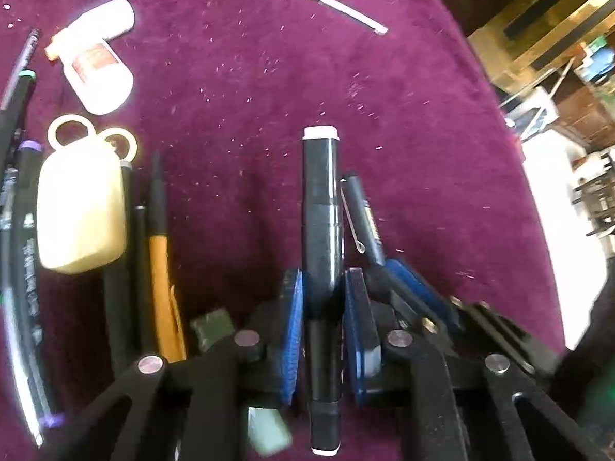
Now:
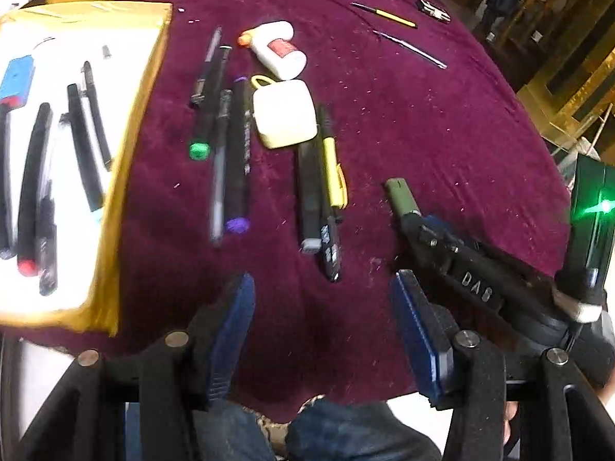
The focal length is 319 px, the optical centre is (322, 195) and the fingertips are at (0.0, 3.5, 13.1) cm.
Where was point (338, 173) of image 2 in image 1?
[171, 305]
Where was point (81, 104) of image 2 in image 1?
out of view
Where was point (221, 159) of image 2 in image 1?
[11, 312]
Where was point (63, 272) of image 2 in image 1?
out of view
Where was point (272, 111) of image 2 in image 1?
[57, 215]
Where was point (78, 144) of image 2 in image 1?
out of view
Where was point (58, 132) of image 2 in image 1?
out of view
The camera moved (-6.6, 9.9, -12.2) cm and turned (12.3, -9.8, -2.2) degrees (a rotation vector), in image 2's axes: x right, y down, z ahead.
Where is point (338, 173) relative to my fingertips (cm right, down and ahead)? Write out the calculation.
Same point in image 1: (171, 305)
Lens distortion: noticeable, but triangulation still works here
With the camera's turn undone = (171, 305) rotated by (-12.3, 9.8, 2.2) degrees = (217, 373)
Disparity in y = 373 − 173 = 200 px
Pixels from centre = 373 − 195 = 178 px
Depth = (focal length × move down − pixels from centre × move ahead) ÷ disparity = (319 × 9.9 − 178 × (-12.2)) ÷ 200 = (3158.1 − (-2171.6)) ÷ 200 = 5329.7 ÷ 200 = 26.6 cm
Right of the camera = (x − centre x) × depth ÷ focal length = (338 − 322) × 26.6 ÷ 319 = 1.3 cm
Down from the camera = (y − centre y) × depth ÷ focal length = (173 − 195) × 26.6 ÷ 319 = -1.8 cm
Offset = (right, down, depth) − fingertips = (1.3, -1.8, 26.6) − (0.0, 3.5, 13.1) = (1.3, -5.3, 13.5) cm
Would closing now pinch that exact spot? no
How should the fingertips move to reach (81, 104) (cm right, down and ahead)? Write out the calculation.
Same point in image 1: out of view, so can't triangulate
Depth ≈ 19.5 cm
Right of the camera ≈ -19.5 cm
Down from the camera ≈ -7.4 cm
Offset = (right, down, depth) − fingertips = (-19.5, -7.4, 19.5) − (0.0, 3.5, 13.1) = (-19.5, -10.9, 6.4) cm
Would closing now pinch that exact spot? no
